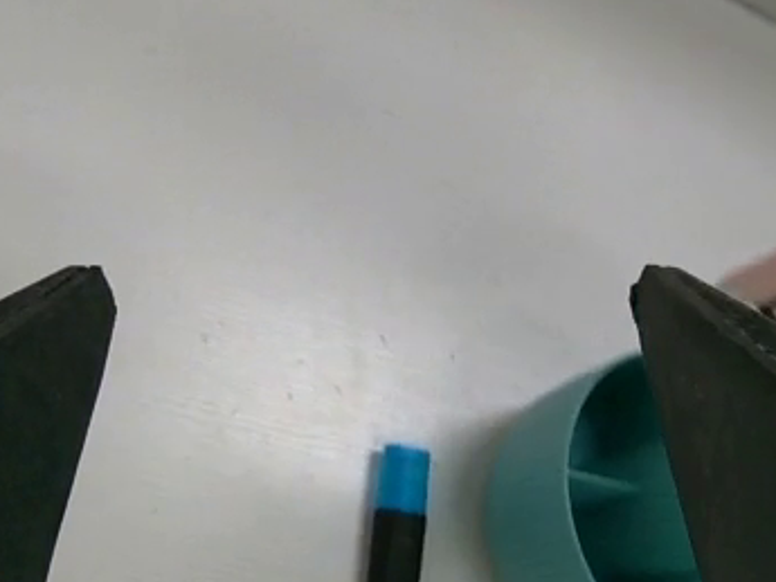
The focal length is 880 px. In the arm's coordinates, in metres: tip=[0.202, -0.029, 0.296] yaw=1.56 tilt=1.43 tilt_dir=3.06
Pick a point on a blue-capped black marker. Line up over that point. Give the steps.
Blue-capped black marker: pixel (396, 522)
Going straight down, the gripper lands at: (105, 537)
Error right in the picture ≈ 0.133 m
Error up in the picture ≈ 0.012 m
Picture right, in the arm's axes = (cos(yaw), sin(yaw)) = (cos(1.56), sin(1.56)) = (0.011, 1.000)
Picture up, in the arm's axes = (-sin(yaw), cos(yaw)) = (-1.000, 0.011)
Move = error right × picture right + error up × picture up = 0.133 × (0.011, 1.000) + 0.012 × (-1.000, 0.011) = (-0.011, 0.133) m
Target = tip + move = (0.202, -0.029) + (-0.011, 0.133) = (0.191, 0.104) m
Distance to move = √((-0.011)² + 0.133²) = 0.133 m
Lined up before the move (within 0.02 m)? 0.133 ≥ 0.02, so no
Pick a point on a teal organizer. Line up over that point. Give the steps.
Teal organizer: pixel (617, 502)
Going straight down, the gripper lands at: (105, 537)
Error right in the picture ≈ 0.217 m
Error up in the picture ≈ 0.017 m
Picture right, in the arm's axes = (cos(yaw), sin(yaw)) = (cos(1.56), sin(1.56)) = (0.011, 1.000)
Picture up, in the arm's axes = (-sin(yaw), cos(yaw)) = (-1.000, 0.011)
Move = error right × picture right + error up × picture up = 0.217 × (0.011, 1.000) + 0.017 × (-1.000, 0.011) = (-0.015, 0.217) m
Target = tip + move = (0.202, -0.029) + (-0.015, 0.217) = (0.187, 0.188) m
Distance to move = √((-0.015)² + 0.217²) = 0.218 m
Lined up before the move (within 0.02 m)? 0.218 ≥ 0.02, so no
